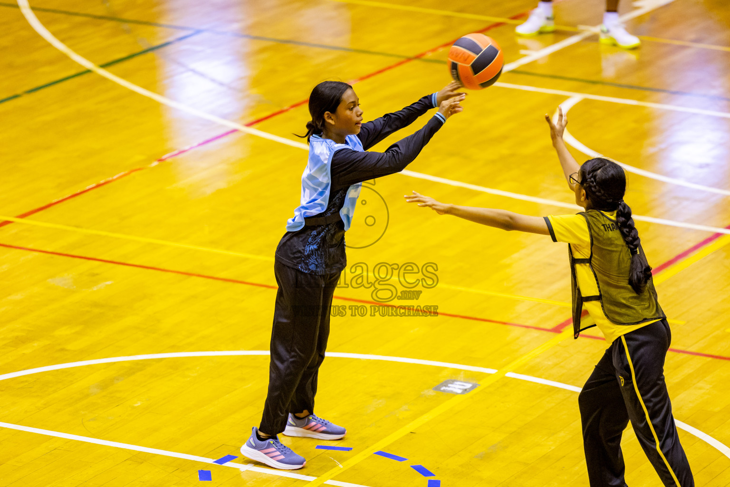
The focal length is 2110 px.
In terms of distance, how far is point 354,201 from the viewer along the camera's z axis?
11.2m

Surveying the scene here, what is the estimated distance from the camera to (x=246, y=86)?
23.6 metres

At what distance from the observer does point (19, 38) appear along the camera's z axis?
26.7 meters

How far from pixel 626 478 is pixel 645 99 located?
11.5 metres

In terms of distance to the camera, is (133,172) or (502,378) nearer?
(502,378)

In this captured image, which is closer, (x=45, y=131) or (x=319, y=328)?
(x=319, y=328)

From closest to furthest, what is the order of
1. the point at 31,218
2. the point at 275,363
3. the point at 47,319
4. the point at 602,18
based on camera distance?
the point at 275,363
the point at 47,319
the point at 31,218
the point at 602,18

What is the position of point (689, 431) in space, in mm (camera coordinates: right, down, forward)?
(1818, 1051, 11812)

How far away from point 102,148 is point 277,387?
9.78 metres

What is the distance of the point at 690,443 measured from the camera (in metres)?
11.6

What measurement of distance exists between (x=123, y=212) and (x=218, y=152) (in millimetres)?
2495

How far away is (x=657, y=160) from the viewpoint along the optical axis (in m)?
19.4

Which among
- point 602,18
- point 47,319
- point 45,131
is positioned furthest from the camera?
point 602,18

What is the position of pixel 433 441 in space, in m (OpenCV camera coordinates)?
(0.39, 1.11, 11.84)

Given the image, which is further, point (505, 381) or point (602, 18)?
point (602, 18)

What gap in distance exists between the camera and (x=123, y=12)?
28562mm

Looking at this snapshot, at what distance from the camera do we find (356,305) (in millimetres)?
15094

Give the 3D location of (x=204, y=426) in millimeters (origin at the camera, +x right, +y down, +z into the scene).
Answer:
(-936, 1063, 12258)

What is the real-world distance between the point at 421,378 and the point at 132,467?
95.3 inches

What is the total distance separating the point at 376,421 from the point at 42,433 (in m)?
1.93

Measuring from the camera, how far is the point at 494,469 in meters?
11.3

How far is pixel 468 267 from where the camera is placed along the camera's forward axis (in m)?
16.0

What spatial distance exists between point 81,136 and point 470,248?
603 centimetres
